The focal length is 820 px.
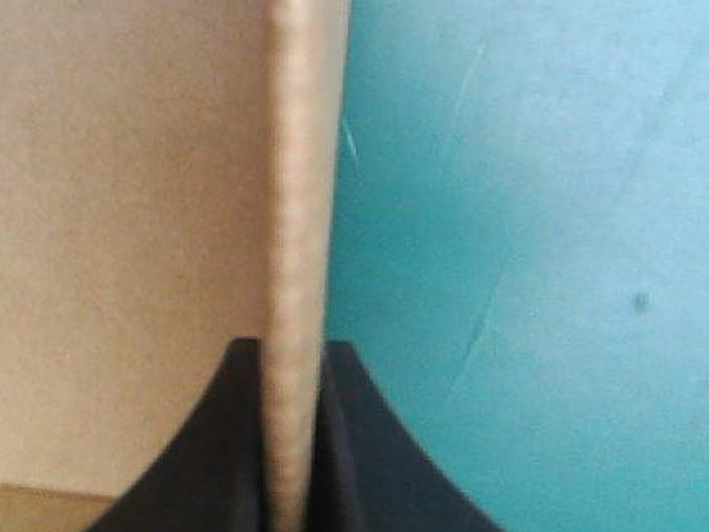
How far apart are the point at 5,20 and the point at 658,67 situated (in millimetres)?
141

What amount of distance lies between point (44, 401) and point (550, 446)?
0.123 m

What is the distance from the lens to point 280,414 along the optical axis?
98 mm

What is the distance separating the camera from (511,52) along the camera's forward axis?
7.29 inches

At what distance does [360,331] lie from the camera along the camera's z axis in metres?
0.204

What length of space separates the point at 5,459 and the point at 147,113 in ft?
0.323

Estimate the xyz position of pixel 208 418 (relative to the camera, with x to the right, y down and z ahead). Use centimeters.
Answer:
(-1.7, 1.7, 9.6)

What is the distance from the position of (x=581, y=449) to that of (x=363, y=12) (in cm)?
11.6

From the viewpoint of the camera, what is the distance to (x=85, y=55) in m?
0.167

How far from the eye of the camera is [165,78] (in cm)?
16.9

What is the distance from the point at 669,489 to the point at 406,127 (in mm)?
106

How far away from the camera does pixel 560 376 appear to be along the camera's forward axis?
20.4 cm

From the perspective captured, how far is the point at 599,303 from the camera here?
199 mm

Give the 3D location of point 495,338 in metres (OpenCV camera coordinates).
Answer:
(0.033, 0.017, 0.203)

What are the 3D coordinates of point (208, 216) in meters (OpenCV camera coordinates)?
(-0.033, -0.011, 0.183)

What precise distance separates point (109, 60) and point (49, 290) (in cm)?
5.9

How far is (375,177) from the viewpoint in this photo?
0.194m

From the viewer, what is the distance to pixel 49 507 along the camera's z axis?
208 millimetres
